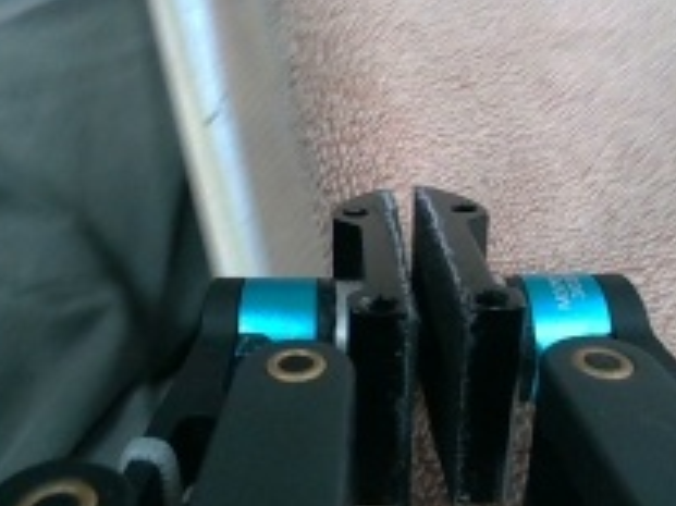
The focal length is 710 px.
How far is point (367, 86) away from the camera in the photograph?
20.8 cm

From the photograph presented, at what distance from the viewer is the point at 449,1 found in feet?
0.76

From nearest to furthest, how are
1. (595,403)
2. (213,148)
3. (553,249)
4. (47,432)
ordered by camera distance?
(595,403) → (553,249) → (213,148) → (47,432)

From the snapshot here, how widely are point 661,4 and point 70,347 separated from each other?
9.84 inches

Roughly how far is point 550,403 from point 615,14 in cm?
19.3

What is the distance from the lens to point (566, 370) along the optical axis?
7.0 centimetres

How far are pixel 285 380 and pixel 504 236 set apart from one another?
0.12 m

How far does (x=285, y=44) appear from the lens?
22.2 cm

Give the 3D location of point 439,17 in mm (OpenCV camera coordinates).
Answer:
(33, -76, 227)

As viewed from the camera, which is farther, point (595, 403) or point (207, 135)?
point (207, 135)

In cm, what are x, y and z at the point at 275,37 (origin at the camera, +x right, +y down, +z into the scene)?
(-2.0, -7.0, 22.6)

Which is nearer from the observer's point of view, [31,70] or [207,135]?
[207,135]

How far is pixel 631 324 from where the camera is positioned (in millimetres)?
83

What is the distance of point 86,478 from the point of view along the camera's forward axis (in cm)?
5.8

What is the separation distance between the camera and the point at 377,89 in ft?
0.68

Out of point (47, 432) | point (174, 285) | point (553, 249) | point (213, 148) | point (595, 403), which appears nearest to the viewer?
point (595, 403)

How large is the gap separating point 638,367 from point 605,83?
161mm

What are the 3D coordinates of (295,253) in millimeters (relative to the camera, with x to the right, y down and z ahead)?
(-11, 0, 189)

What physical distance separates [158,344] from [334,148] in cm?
16.0

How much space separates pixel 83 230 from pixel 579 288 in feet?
0.91

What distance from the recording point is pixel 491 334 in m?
0.08

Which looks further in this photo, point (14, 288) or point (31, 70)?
point (31, 70)

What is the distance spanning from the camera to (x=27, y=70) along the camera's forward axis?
359 mm
